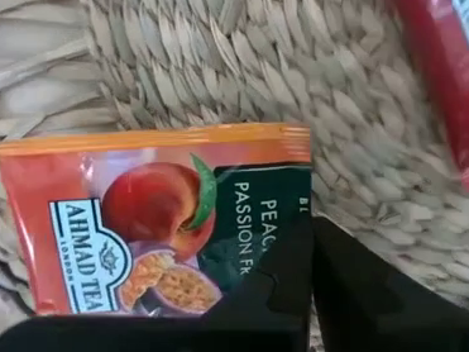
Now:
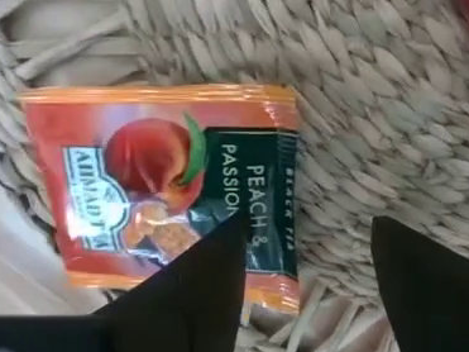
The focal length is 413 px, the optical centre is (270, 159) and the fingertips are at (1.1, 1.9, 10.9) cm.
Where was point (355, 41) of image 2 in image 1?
[316, 83]
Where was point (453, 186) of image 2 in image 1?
[404, 228]
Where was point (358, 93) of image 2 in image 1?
[316, 133]
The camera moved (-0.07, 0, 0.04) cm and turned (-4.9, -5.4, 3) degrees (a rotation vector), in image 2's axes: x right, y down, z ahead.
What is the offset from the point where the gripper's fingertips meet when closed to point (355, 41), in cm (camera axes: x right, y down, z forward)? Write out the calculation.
Match in image 1: (316, 83)
Lens distortion: small
Corrected for the turn = (316, 83) rotated by (4.9, 5.4, -3) degrees = (352, 41)
Shift in x = 352 − 355 = -3 px, too small to triangulate
Depth by eye ≈ 9.4 cm
Right of the camera = (x − centre x) × depth ÷ focal length = (355 − 270) × 9.4 ÷ 413 = 1.9 cm
Down from the camera = (y − centre y) × depth ÷ focal length = (41 − 159) × 9.4 ÷ 413 = -2.7 cm
Offset = (right, down, depth) − fingertips = (1.9, -2.7, 9.4) − (1.1, 1.9, 10.9) = (0.8, -4.6, -1.5) cm
Between the fingers? no
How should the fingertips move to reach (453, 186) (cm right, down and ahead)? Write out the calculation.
Match in image 1: (404, 228)
Lens distortion: small
Corrected for the turn = (404, 228) rotated by (4.9, 5.4, -3) degrees = (450, 186)
Shift in x = 450 − 453 = -3 px, too small to triangulate
Depth by eye ≈ 10.1 cm
Right of the camera = (x − centre x) × depth ÷ focal length = (453 − 270) × 10.1 ÷ 413 = 4.5 cm
Down from the camera = (y − centre y) × depth ÷ focal length = (186 − 159) × 10.1 ÷ 413 = 0.7 cm
Offset = (right, down, depth) − fingertips = (4.5, 0.7, 10.1) − (1.1, 1.9, 10.9) = (3.4, -1.2, -0.8) cm
Between the fingers? maybe
